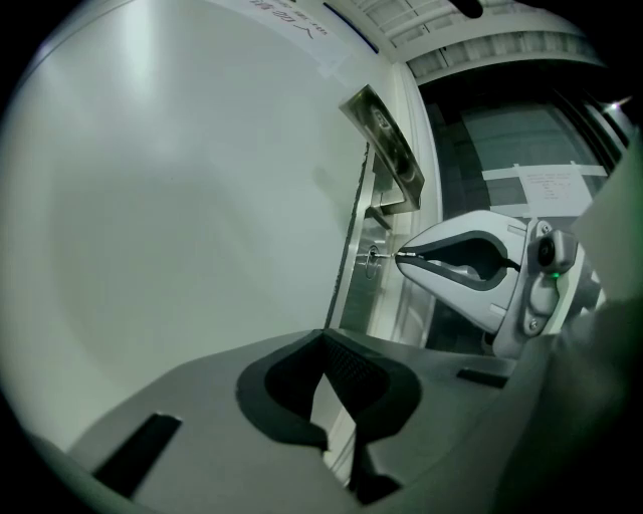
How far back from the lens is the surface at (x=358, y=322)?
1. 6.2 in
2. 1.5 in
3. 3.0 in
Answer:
1
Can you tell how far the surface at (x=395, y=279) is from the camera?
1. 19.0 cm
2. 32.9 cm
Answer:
1
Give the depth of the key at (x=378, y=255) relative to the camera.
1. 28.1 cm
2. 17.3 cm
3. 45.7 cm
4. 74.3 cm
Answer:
2
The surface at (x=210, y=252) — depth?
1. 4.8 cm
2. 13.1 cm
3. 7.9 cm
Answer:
3
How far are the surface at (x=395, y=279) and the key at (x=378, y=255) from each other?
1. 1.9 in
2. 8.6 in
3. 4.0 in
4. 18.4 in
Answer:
1
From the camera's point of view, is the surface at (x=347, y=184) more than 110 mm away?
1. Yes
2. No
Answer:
1
